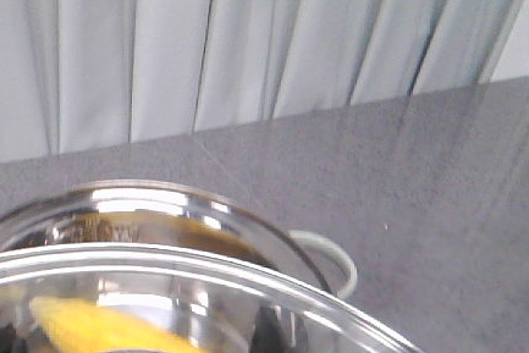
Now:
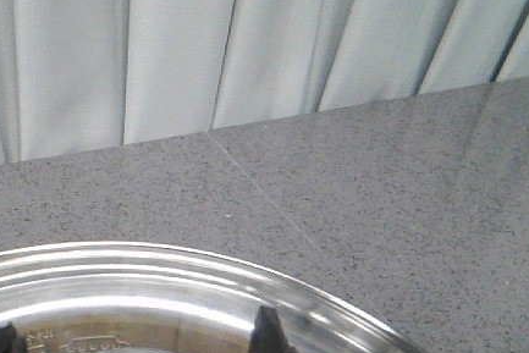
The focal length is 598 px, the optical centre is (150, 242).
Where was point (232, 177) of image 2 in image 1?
[207, 162]
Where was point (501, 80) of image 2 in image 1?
[415, 93]
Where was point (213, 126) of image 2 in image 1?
[194, 129]
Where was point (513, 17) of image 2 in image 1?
[419, 47]
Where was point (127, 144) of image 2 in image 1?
[133, 142]
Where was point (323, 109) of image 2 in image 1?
[276, 116]
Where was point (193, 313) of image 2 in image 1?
[170, 203]
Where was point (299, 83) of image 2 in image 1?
[257, 97]
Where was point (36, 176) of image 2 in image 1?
[70, 162]
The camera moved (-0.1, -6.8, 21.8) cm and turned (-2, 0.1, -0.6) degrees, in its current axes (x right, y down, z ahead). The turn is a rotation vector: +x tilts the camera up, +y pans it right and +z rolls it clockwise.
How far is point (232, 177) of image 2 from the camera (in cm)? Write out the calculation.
Match in image 1: (207, 162)
Lens distortion: small
Corrected for the turn = (207, 162) rotated by (2, -0.1, 0.6) degrees = (207, 141)
Parallax in y = 141 - 177 = -36 px
Pixels from centre = 141 - 242 = -101 px
Depth = (focal length × move down - pixels from centre × move ahead) / parallax = (598 × (-6.8) - (-101) × 21.8) / (-36) = (-4066.4 - (-2201.8)) / (-36) = -1864.6 / (-36) = 51.8 cm
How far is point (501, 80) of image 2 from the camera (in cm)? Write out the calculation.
Match in image 1: (415, 93)
Lens distortion: small
Corrected for the turn = (415, 93) rotated by (2, -0.1, 0.6) degrees = (418, 74)
Parallax in x = 418 - 501 = -83 px
Pixels from centre = 418 - 150 = 268 px
Depth = (focal length × move right - pixels from centre × move ahead) / parallax = (598 × (-0.1) - 268 × 21.8) / (-83) = (-59.8 - 5842.4) / (-83) = -5902.2 / (-83) = 71.1 cm
